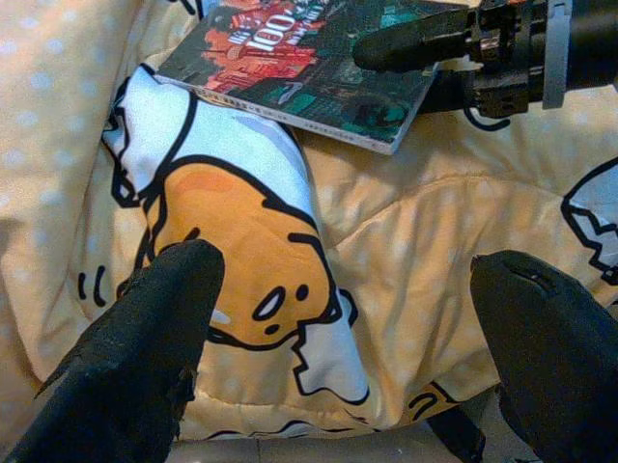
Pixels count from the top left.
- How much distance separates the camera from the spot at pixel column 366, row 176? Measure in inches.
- Around 11.0 in.
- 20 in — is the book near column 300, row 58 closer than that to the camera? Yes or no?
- yes
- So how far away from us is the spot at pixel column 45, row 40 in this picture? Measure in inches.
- It's 8.6 in away.
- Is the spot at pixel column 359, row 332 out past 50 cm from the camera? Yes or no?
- no
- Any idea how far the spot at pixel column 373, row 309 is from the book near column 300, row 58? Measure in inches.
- About 7.6 in, straight-line.
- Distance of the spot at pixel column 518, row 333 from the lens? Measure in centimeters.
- Roughly 8.1 cm.
